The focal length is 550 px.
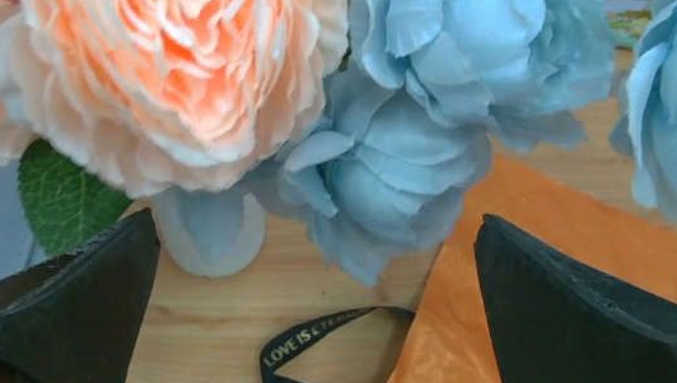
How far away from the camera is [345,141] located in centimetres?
12.7

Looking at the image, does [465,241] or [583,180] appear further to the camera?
[583,180]

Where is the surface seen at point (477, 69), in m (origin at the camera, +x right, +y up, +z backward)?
(0.028, 0.025, -0.110)

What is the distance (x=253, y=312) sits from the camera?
534 mm

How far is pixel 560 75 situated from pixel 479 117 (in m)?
0.019

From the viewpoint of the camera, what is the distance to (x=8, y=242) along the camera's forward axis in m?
0.541

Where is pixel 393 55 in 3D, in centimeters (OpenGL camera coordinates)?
(1.1, 2.8, -11.3)

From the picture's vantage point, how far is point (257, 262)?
56.0cm

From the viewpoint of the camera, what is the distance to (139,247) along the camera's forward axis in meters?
0.130

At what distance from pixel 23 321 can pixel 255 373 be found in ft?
1.482

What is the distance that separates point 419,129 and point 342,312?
42.0cm

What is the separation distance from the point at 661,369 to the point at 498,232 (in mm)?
61

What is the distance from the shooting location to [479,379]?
504 mm

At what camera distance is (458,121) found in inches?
4.87

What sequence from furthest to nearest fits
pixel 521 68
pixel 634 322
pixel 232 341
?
pixel 232 341, pixel 521 68, pixel 634 322

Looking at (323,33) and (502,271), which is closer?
(323,33)

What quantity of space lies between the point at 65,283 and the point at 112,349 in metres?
0.028

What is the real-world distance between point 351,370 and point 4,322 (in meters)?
0.465

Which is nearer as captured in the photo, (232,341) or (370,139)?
(370,139)

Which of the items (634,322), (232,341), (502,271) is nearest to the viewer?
(634,322)

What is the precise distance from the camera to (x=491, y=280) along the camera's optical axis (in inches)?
5.41

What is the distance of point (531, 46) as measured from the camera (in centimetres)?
10.8

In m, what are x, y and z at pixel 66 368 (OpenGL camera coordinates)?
(-0.047, -0.030, -0.094)
